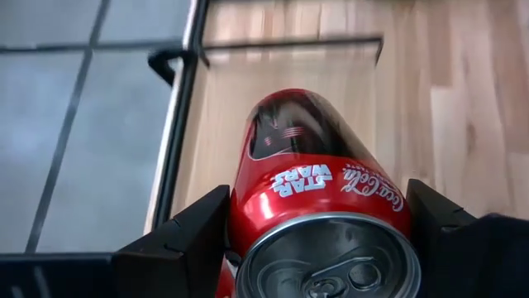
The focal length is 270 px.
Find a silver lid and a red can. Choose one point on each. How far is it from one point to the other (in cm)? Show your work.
Silver lid: pixel (329, 255), depth ≈ 7.8 cm
Red can: pixel (320, 218), depth ≈ 7.2 cm
Gap in the image plane ≈ 1.3 cm
Depth gap = 7.8 - 7.2 = 0.6 cm
Total distance = sqrt(gap in the image plane^2 + depth gap^2) = sqrt(1.3^2 + 0.6^2) = 1.4 cm
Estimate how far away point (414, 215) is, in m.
0.073
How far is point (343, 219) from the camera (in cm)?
7.2
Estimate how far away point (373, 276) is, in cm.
7.9
